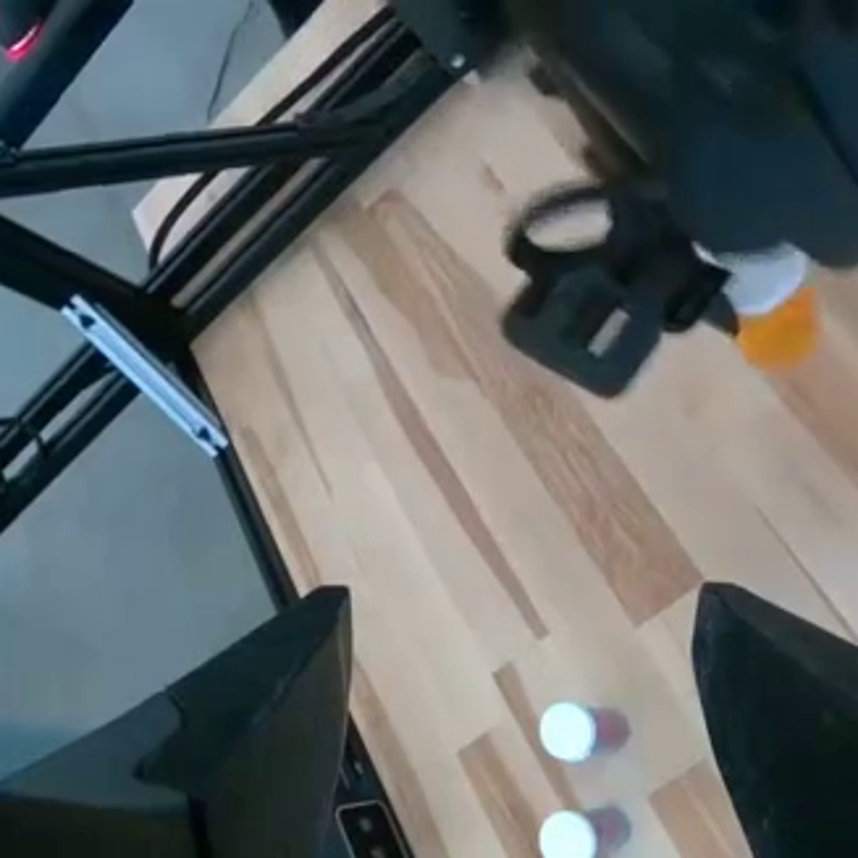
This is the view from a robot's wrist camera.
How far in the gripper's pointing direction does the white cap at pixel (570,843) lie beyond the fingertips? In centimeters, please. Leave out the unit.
21.2
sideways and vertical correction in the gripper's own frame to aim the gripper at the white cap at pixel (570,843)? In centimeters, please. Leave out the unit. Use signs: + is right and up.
(4.6, -24.0)
